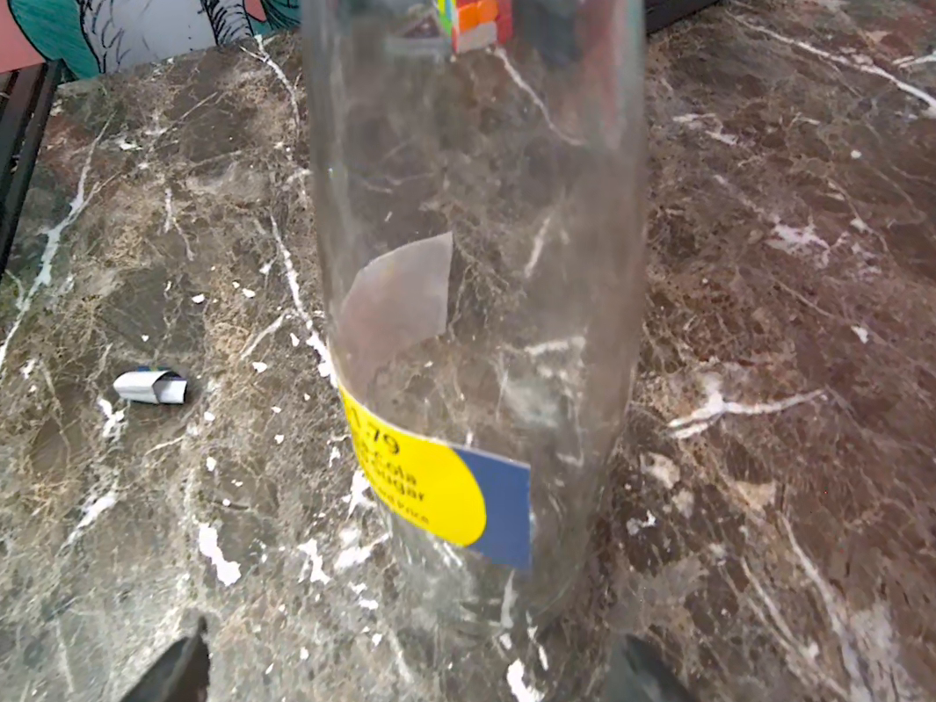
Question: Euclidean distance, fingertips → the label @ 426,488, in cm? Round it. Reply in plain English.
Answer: The fingertips are 5 cm from the label @ 426,488.

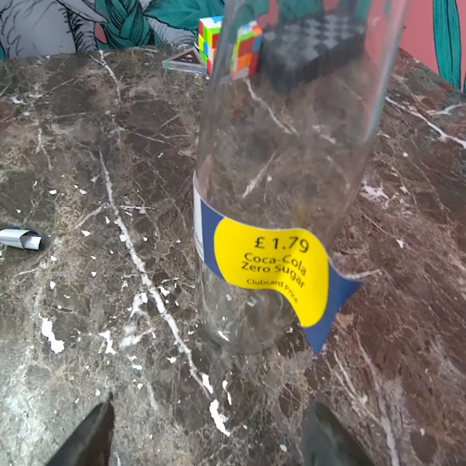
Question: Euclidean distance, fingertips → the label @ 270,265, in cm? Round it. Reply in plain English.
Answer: The fingertips are 7 cm from the label @ 270,265.

